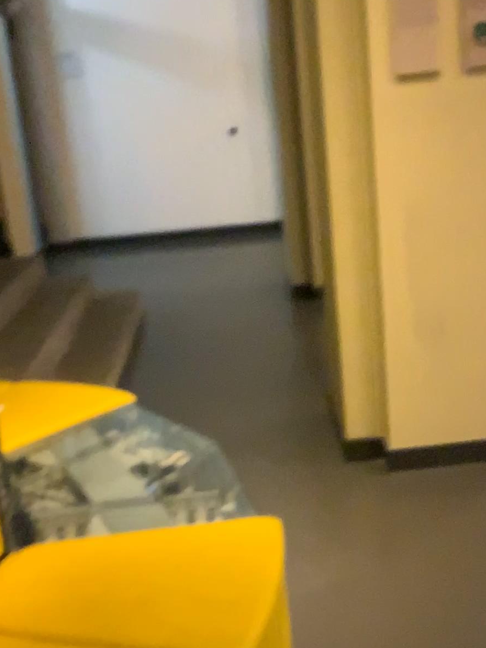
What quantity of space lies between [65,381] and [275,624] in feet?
8.63

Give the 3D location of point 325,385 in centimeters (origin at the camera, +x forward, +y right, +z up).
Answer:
(413, 38, -29)

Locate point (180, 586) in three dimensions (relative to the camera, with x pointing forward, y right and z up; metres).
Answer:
(1.69, -0.12, -0.50)

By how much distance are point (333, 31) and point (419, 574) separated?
1.81m

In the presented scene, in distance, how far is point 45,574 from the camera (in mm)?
1776

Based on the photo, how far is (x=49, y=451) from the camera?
239 centimetres

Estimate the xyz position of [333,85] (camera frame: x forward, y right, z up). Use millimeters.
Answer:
(3116, 317, 838)

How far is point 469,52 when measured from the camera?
285cm

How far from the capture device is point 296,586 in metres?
2.54

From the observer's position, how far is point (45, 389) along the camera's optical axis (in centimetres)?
288

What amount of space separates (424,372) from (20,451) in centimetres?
149

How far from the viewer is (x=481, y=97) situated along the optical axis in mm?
2891

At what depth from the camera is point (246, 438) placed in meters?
3.63

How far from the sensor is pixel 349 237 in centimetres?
320

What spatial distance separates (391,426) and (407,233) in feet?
2.42

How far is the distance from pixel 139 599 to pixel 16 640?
0.75 feet

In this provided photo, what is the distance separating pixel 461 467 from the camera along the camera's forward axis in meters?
3.18
